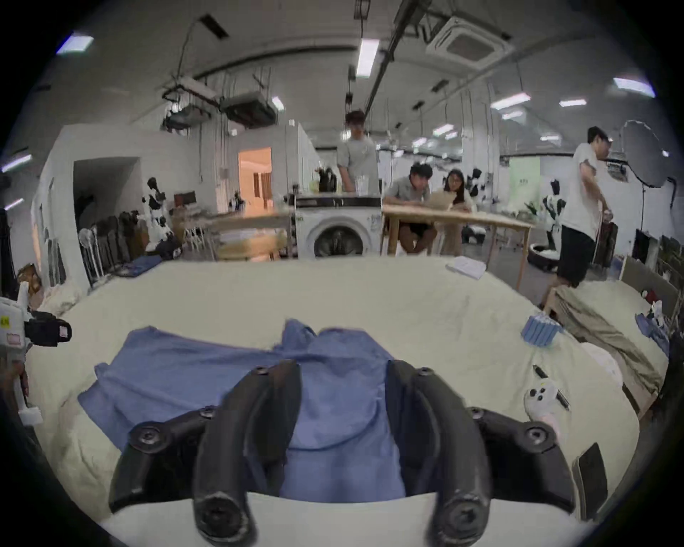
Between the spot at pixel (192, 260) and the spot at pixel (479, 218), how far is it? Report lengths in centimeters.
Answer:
About 389.2 cm.
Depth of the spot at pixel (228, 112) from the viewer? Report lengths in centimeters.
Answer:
About 348.7 cm.
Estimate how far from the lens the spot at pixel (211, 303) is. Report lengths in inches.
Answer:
About 21.1 in.
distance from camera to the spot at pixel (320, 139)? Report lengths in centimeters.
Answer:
About 679.9 cm.
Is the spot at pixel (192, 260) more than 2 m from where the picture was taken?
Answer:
Yes.
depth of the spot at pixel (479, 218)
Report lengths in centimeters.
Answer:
About 134.7 cm.
